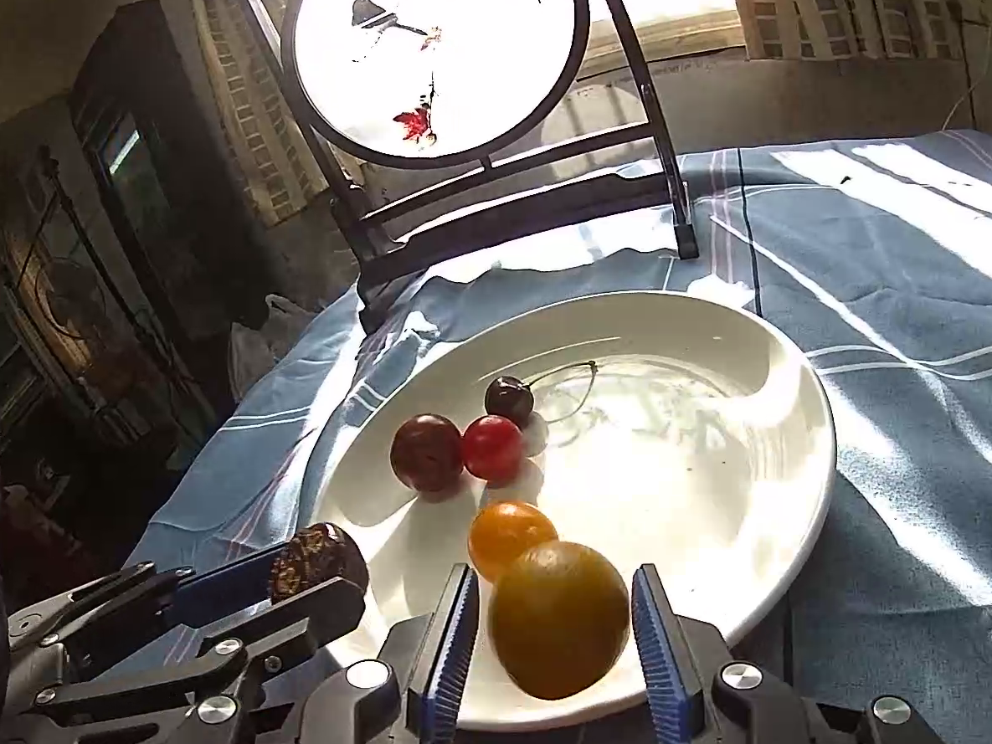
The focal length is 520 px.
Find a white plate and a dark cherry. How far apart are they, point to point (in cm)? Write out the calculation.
White plate: at (693, 462), depth ~ 22.8 cm
Dark cherry: at (428, 443), depth ~ 25.5 cm
Offset in the image plane ~ 12.7 cm
Depth offset = 25.5 - 22.8 = 2.7 cm
Straight-line distance = sqrt(offset in the image plane**2 + depth offset**2) = sqrt(12.7**2 + 2.7**2) = 13.0 cm
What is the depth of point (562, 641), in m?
0.11
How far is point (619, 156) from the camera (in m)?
0.98
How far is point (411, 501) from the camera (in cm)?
28.0
